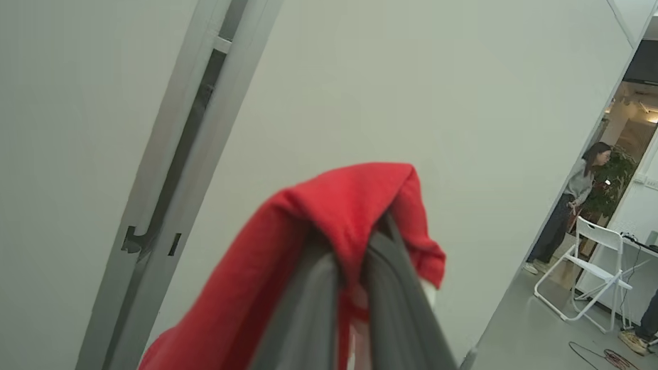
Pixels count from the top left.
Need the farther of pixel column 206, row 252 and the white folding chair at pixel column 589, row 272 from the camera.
the white folding chair at pixel column 589, row 272
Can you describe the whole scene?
The view is tilted, and a blurry red cloth hangs over dark gripper fingers in front of a plain, pale wall or panel with a metal frame on the left. On the right, the space opens onto a grey floor with a white folding chair and some cables. A person with dark hair leans forward near a green plant in the background, and part of another person's leg and shoe shows at the right edge.
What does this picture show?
A gripper holds up a red cloth in front of a pale wall, with part of a room visible on the right.
